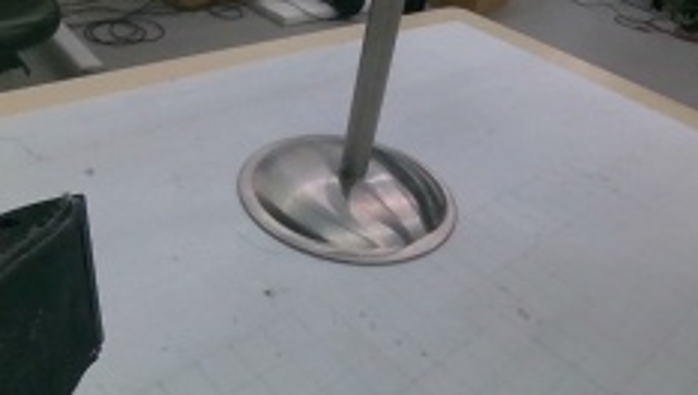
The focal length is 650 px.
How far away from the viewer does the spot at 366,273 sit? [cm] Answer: 38.4
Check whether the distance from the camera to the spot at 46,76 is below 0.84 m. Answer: no
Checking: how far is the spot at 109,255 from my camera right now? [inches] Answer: 14.2
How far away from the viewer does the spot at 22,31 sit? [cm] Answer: 110.8
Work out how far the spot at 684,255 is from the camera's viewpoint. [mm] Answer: 457
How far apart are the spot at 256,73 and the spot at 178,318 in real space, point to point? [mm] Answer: 307
